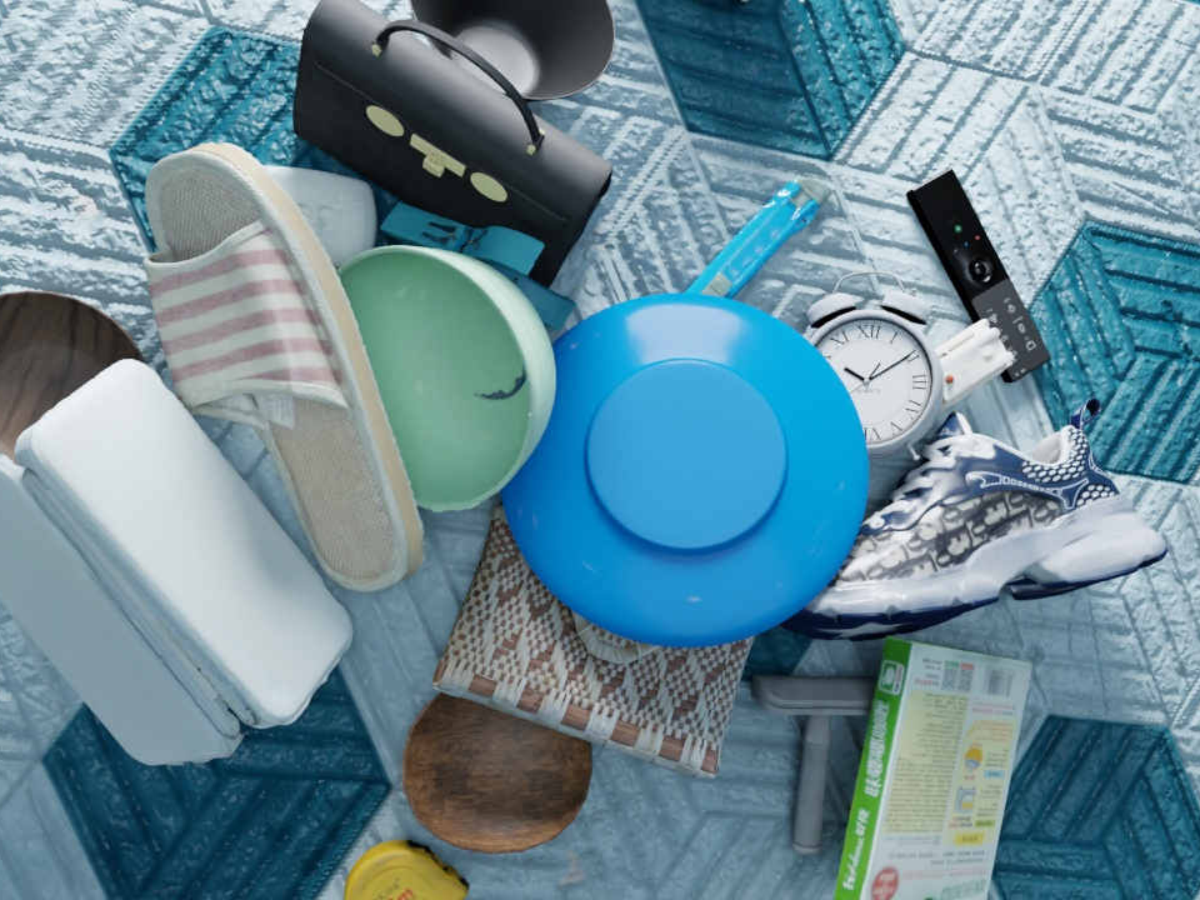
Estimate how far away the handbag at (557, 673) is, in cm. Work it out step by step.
Edges: (463, 602), (734, 702)
Real size across the line of sight ~ 17.6 cm
Apparent size = sqrt((734 - 463)**2 + (702 - 602)**2) = 289 px
Focal length ~ 1150 px
Distance from the camera = focal length * real size / apparent size = 1150 * 17.6 / 289 = 70.0 cm
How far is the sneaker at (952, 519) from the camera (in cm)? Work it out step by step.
Edges: (783, 624), (1154, 529)
Real size across the line of sight ~ 25.0 cm
Apparent size = sqrt((1154 - 783)**2 + (624 - 529)**2) = 383 px
Distance from the camera = focal length * real size / apparent size = 1150 * 25.0 / 383 = 75.1 cm
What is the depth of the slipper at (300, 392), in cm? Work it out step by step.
Edges: (204, 143), (351, 590)
Real size across the line of sight ~ 25.8 cm
Apparent size = sqrt((351 - 204)**2 + (590 - 143)**2) = 471 px
Distance from the camera = focal length * real size / apparent size = 1150 * 25.8 / 471 = 63.0 cm
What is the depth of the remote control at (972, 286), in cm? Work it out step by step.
Edges: (929, 182), (1030, 372)
Real size across the line of sight ~ 14.8 cm
Apparent size = sqrt((1030 - 929)**2 + (372 - 182)**2) = 215 px
Distance from the camera = focal length * real size / apparent size = 1150 * 14.8 / 215 = 79.2 cm
